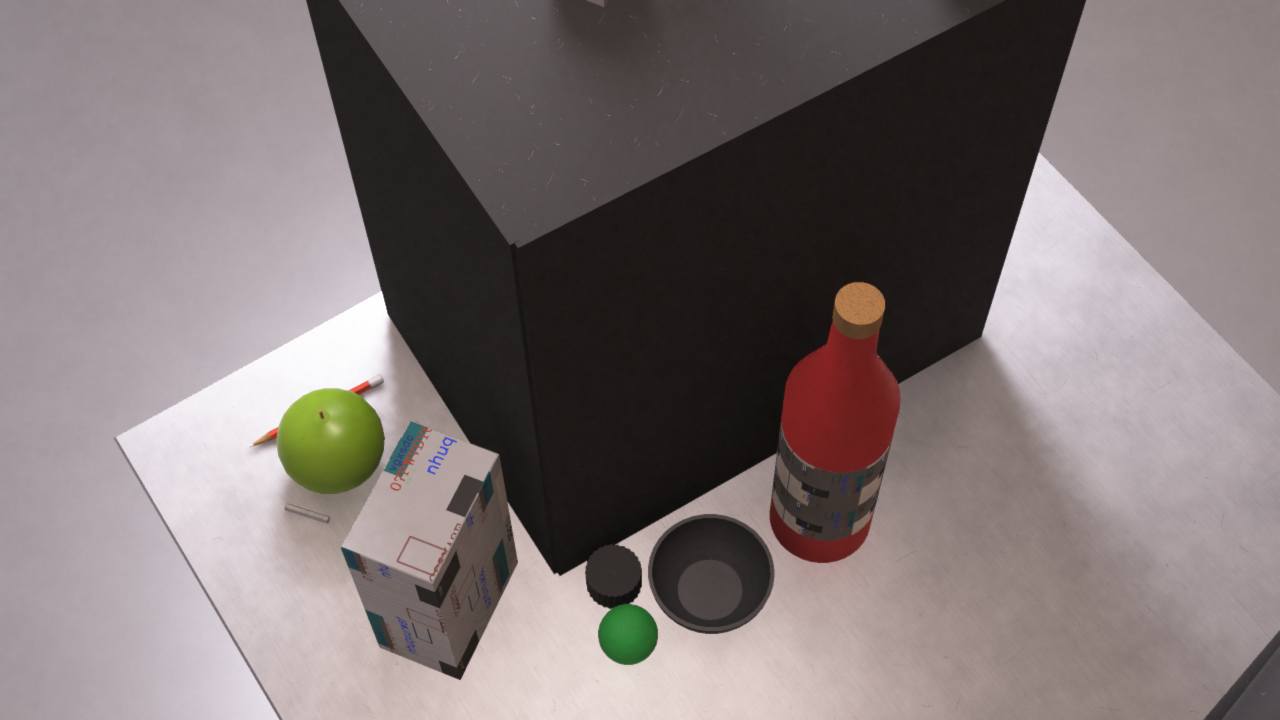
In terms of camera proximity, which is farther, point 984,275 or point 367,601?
point 984,275

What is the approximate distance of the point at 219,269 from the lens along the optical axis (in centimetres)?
223.5

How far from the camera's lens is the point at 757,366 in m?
1.19

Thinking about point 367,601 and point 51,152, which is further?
point 51,152

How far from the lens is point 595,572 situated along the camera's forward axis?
1.25 m

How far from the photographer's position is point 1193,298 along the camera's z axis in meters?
2.20

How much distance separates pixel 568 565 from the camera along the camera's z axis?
127.2 centimetres

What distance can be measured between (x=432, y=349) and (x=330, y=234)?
1022mm

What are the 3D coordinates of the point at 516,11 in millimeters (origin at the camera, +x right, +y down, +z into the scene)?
(-70, -198, 984)

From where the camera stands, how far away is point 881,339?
4.162ft

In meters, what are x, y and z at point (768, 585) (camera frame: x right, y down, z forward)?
(0.091, 0.161, 1.236)

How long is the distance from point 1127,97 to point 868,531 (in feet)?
4.19

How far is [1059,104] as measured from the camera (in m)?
2.35

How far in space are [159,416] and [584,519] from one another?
1.194ft

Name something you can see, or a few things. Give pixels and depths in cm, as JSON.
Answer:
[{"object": "box", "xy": [433, 549], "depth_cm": 109.7}]

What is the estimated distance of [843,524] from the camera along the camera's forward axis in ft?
4.02

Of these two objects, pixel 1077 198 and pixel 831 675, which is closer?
pixel 831 675

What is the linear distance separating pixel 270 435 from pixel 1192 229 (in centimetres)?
137.7
